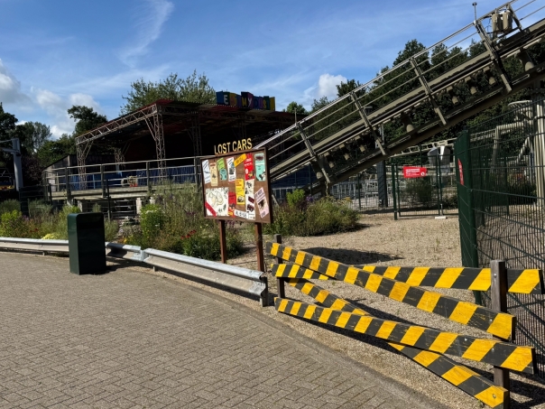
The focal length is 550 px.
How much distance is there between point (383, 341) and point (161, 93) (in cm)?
6235

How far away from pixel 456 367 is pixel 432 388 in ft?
1.03

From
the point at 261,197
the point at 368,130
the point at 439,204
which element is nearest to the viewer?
the point at 261,197

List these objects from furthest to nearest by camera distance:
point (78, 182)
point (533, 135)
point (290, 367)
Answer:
point (78, 182)
point (290, 367)
point (533, 135)

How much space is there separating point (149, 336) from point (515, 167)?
4.40m

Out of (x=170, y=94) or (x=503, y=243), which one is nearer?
(x=503, y=243)

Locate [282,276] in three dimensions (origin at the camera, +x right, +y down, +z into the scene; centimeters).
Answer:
(14, 95, 725)

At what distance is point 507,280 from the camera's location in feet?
13.6

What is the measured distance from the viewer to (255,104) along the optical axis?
41.6 meters

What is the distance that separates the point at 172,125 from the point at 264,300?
118ft

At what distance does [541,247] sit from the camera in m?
4.42

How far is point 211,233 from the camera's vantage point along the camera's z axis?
1244cm

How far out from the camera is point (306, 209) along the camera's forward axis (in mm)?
16146

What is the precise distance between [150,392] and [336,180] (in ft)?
44.0

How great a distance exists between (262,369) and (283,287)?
2.26 m

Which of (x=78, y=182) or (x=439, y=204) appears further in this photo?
(x=78, y=182)

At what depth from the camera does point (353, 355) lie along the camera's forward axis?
566cm

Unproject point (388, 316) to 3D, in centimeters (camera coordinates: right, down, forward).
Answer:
(147, 142, 698)

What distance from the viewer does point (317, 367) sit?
5.31m

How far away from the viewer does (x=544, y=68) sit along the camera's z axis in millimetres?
15008

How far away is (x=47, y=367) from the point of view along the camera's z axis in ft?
18.3

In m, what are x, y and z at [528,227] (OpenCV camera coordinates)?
(2.15, 0.19, 4.59)

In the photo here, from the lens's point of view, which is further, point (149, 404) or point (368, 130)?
point (368, 130)
